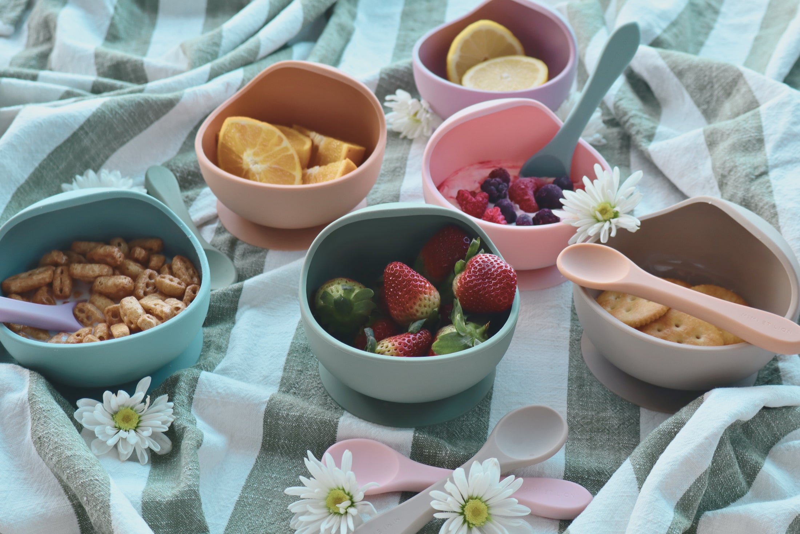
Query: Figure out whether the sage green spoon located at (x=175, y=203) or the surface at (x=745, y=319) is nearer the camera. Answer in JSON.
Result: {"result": "surface at (x=745, y=319)"}
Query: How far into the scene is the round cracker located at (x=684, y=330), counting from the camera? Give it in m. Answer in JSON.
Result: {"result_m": 0.501}
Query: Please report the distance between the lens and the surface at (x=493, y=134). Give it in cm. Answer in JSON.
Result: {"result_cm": 63.2}
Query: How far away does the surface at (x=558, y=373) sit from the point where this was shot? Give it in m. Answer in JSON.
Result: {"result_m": 0.543}
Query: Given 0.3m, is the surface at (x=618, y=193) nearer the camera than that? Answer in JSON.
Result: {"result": false}
